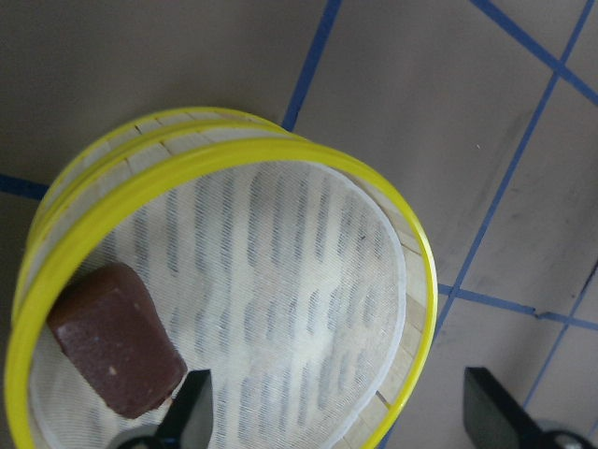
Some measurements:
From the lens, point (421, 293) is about 26.8 cm away.
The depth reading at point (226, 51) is 27.4 cm.
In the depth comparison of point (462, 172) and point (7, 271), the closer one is point (7, 271).
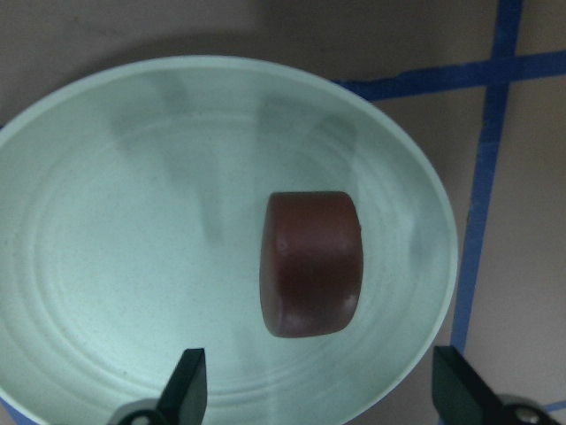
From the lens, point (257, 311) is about 19.7 cm away.
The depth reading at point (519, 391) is 26.8 cm.
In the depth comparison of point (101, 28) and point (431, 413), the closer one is point (101, 28).
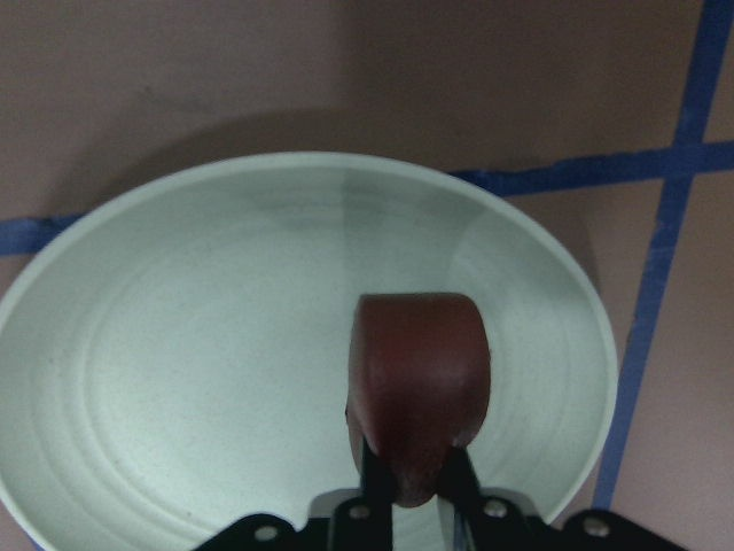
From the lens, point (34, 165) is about 14.0 cm away.
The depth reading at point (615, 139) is 15.8 cm.
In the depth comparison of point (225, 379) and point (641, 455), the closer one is point (225, 379).
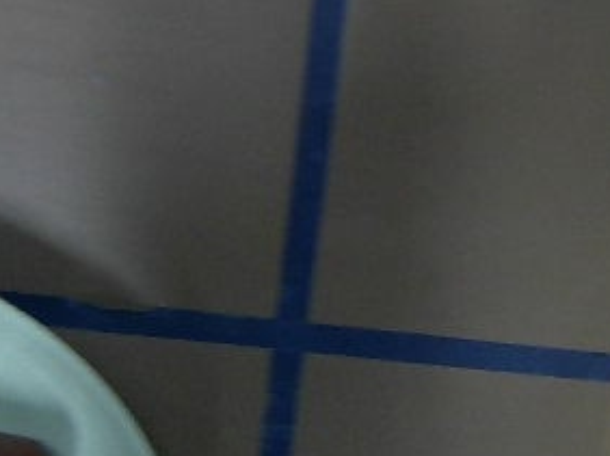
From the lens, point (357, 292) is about 31.4 cm away.
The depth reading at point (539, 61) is 29.4 cm.
